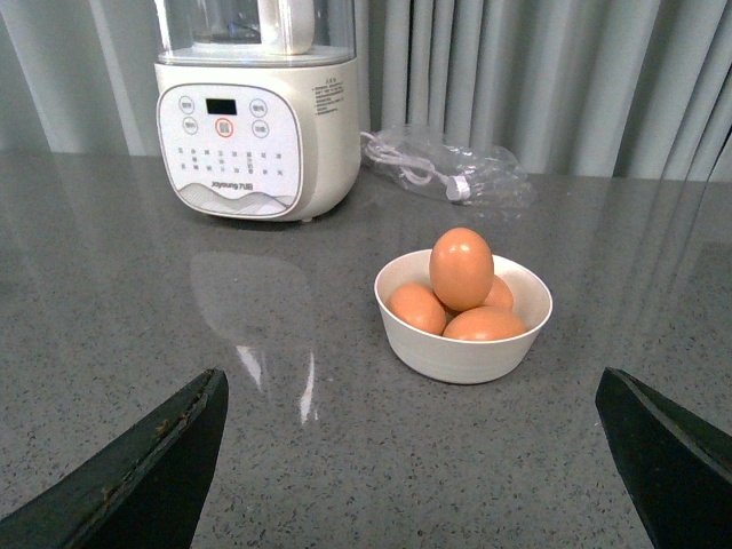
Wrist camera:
Which one is more in the foreground, the point at (456,279) or the point at (515,500)?
A: the point at (515,500) B: the point at (456,279)
A
Which is the far one, the point at (187,276) or the point at (353,428)?
A: the point at (353,428) B: the point at (187,276)
B
Is the point at (60,124) less than 70 inches away from where the picture was taken?
A: Yes B: No
A
Range to the point at (583,434)?
A: 10.3 inches B: 22.4 inches
A
I'd like the distance from the camera to the point at (572,374).
A: 22.5 inches B: 12.1 inches
B
Could you tell me how far apart the point at (515,500) and the point at (456,279) really are?
A: 9.4 inches B: 17.4 inches C: 5.1 inches
C
